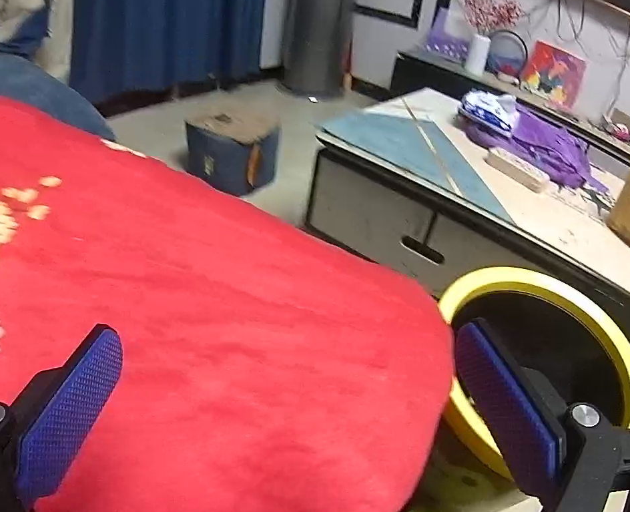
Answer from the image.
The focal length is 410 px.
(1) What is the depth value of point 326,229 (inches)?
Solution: That's 39.6 in.
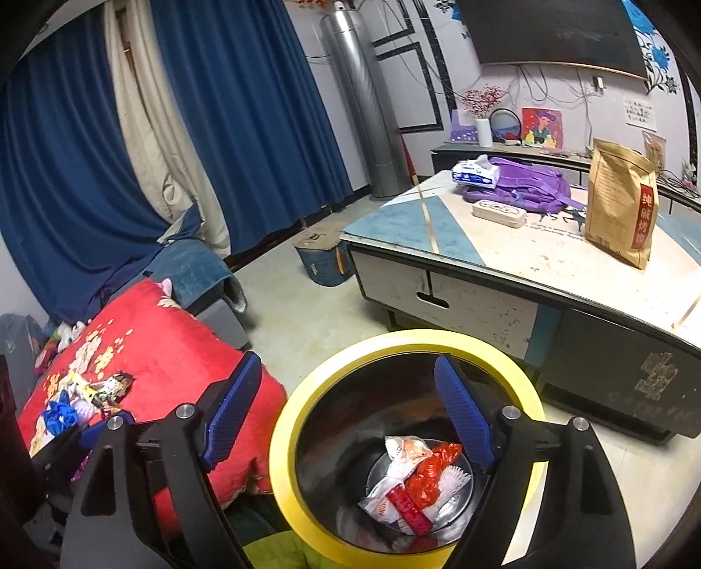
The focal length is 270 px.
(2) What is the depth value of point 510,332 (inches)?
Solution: That's 21.2 in.
